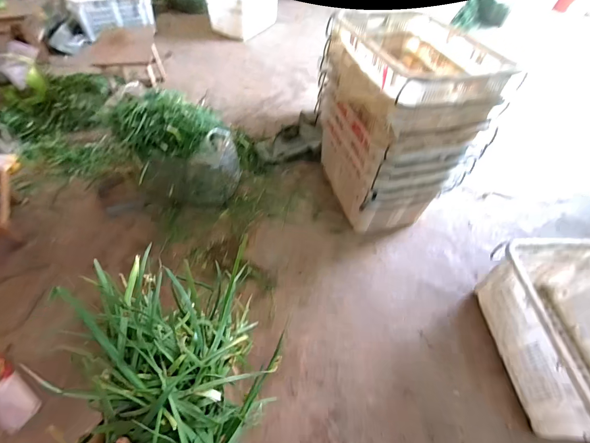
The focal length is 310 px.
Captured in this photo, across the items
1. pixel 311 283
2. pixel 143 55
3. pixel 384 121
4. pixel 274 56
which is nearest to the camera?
pixel 384 121

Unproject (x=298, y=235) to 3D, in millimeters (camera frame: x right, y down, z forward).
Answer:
(17, 69, 1485)

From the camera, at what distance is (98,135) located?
5.621 feet

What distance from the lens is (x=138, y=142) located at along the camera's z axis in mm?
1252

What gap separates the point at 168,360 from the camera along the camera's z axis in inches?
16.20

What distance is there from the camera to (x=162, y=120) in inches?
49.04

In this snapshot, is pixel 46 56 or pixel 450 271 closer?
pixel 450 271

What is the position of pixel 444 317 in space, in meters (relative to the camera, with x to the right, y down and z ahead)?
(0.633, 0.404, 1.292)

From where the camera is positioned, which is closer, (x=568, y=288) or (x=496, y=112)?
(x=496, y=112)

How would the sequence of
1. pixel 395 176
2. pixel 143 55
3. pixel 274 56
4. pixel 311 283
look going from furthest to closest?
1. pixel 274 56
2. pixel 143 55
3. pixel 311 283
4. pixel 395 176

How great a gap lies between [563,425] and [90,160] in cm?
222.8

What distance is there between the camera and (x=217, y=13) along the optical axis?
7.766 feet

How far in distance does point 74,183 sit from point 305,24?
6.692 feet

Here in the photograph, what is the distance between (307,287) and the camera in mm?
1334

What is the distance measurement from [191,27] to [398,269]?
7.892 ft

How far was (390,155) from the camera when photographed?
3.532ft

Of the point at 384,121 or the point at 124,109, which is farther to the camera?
the point at 124,109

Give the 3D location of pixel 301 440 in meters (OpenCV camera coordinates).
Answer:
(0.021, 0.728, 1.021)

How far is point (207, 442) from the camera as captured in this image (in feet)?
1.263

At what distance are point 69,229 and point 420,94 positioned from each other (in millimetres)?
1573

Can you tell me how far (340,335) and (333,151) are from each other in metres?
0.848

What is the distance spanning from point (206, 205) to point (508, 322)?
137.0 centimetres

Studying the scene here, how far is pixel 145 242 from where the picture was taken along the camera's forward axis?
1408 millimetres
